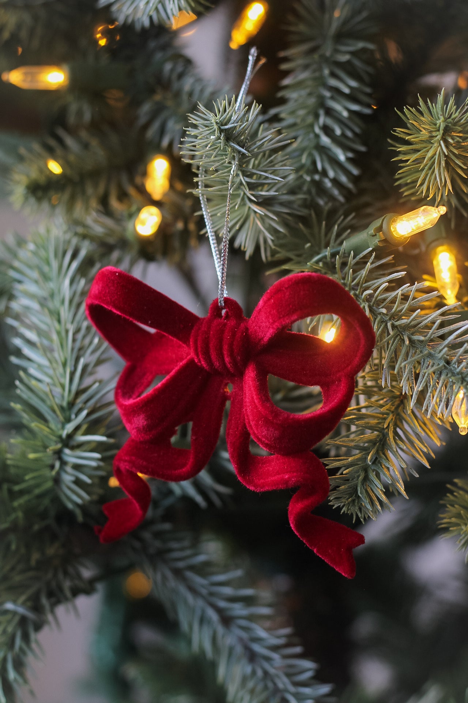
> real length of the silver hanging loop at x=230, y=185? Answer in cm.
9.0
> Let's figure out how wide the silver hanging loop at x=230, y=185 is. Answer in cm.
1.1
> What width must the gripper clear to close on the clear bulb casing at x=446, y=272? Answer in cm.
0.8
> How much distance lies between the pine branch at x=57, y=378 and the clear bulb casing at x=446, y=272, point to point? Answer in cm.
15.8
